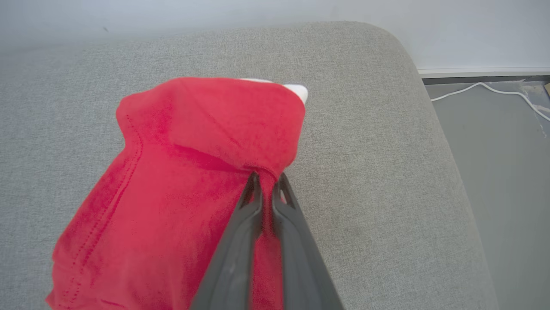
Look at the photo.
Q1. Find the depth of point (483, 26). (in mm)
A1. About 402 millimeters.

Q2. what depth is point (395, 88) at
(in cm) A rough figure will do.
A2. About 26 centimeters.

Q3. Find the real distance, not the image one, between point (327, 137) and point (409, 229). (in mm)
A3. About 118 millimeters.

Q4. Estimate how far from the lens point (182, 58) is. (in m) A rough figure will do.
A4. About 0.24 meters.

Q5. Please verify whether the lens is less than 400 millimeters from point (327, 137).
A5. Yes.

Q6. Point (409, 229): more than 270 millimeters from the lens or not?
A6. No.

